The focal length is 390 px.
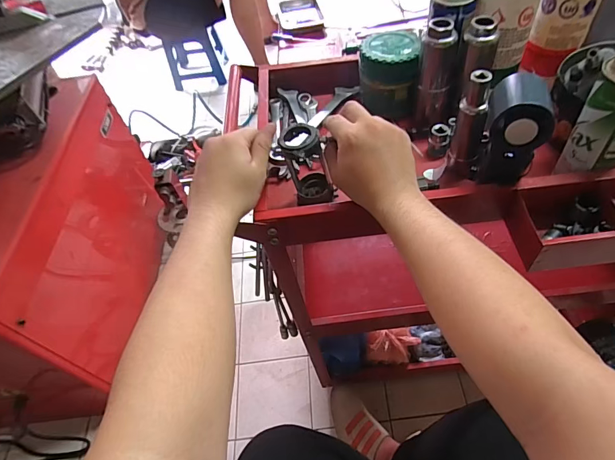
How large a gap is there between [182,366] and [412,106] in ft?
1.744

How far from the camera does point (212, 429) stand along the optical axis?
0.252 meters

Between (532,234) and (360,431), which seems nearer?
(532,234)

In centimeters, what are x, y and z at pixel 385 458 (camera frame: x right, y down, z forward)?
(17.1, 50.3, 80.5)

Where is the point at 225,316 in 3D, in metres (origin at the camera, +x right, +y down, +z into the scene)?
(-0.066, 0.073, 0.325)

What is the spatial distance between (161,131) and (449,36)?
1.587 m

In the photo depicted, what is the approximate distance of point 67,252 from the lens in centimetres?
143.4

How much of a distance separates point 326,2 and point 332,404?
2148 mm

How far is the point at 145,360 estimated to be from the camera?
0.827ft

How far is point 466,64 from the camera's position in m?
0.563

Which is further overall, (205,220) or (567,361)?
(205,220)

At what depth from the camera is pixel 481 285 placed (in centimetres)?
26.9

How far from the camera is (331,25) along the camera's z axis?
2.099m

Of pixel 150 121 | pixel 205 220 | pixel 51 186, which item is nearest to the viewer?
pixel 205 220

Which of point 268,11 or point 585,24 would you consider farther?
point 268,11

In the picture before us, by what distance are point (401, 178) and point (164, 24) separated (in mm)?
2009

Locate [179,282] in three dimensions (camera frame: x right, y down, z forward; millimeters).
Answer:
(-103, 45, 327)

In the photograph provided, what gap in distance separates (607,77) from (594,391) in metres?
0.367

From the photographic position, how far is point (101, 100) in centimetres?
121.1

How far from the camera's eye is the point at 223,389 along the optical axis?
274 millimetres

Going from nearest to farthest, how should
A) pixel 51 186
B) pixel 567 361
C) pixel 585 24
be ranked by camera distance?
pixel 567 361, pixel 585 24, pixel 51 186

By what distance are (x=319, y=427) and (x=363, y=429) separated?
0.554ft

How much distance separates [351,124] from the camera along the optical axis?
432mm
